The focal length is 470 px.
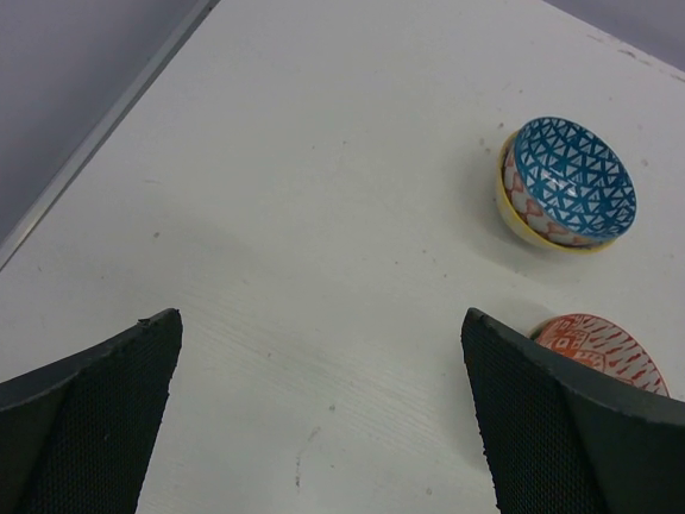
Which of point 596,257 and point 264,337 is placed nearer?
point 264,337

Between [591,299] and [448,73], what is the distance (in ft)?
0.86

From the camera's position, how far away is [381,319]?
374 mm

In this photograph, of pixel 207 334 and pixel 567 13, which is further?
pixel 567 13

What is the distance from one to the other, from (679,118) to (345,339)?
0.47 meters

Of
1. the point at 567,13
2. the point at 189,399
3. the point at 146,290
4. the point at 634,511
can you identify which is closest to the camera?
the point at 634,511

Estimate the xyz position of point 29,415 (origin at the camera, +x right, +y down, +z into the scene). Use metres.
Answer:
(-0.055, 0.028, 0.080)

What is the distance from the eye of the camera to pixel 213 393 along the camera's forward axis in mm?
332

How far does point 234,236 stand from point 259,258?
0.03 metres

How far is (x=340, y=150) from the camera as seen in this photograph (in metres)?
0.42

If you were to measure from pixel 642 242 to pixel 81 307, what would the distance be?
0.50 meters

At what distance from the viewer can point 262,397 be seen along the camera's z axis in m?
0.34

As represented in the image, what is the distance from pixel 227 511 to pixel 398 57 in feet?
1.42

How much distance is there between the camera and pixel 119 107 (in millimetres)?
415

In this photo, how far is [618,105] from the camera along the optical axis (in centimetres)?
51.0

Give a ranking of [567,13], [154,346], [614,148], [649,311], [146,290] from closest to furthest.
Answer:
[154,346]
[146,290]
[649,311]
[614,148]
[567,13]

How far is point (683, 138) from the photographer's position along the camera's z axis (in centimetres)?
51.0

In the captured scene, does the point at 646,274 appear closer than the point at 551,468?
No

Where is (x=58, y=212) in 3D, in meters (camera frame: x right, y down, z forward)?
(-0.222, -0.035, 0.359)

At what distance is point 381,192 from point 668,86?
0.39 m

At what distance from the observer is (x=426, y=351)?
1.218ft

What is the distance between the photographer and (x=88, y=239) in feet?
1.17

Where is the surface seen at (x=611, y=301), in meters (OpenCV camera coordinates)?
(0.246, 0.041, 0.420)
